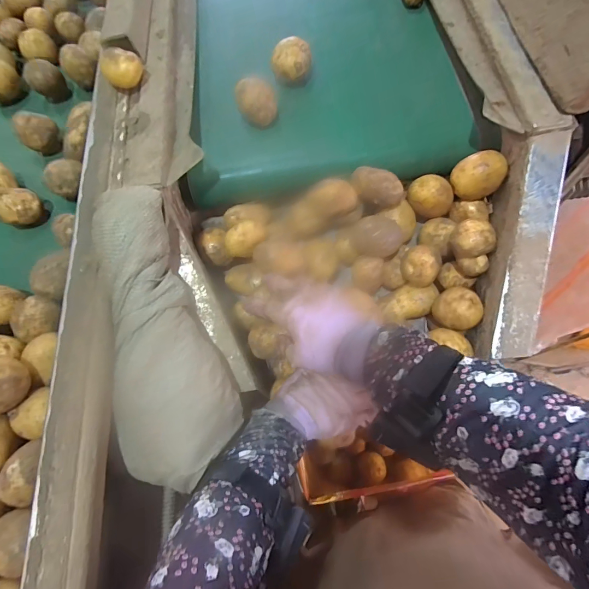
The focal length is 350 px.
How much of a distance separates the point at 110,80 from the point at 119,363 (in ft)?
1.191

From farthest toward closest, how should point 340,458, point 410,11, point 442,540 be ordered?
point 340,458, point 410,11, point 442,540

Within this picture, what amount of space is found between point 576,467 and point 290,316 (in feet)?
0.818

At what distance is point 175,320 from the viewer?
0.335 metres

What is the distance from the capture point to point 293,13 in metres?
0.571

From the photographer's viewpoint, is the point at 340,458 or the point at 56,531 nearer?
the point at 56,531

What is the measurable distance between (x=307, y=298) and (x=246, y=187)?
19.0 centimetres

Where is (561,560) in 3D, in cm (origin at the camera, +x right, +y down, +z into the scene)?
(17.9, 17.8, 23.7)

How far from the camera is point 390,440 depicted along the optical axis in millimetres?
334

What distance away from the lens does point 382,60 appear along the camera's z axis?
50.1 centimetres

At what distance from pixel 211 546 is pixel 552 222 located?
1.435 feet

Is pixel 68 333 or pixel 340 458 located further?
pixel 340 458

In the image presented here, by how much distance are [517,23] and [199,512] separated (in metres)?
0.619

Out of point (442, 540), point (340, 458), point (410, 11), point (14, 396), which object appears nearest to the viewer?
point (14, 396)

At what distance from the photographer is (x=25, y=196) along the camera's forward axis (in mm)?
422

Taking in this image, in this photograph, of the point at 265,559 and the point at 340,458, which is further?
the point at 340,458

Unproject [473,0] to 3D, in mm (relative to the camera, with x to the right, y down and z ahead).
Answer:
(236, -387, 468)

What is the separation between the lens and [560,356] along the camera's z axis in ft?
4.089

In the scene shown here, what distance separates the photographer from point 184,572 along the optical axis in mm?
237

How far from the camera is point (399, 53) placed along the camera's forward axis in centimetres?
50.0

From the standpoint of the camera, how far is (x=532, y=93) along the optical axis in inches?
15.50

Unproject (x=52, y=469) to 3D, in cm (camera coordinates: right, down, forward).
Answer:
(-19.6, 14.2, 28.7)

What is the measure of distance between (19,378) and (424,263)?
43.4 centimetres
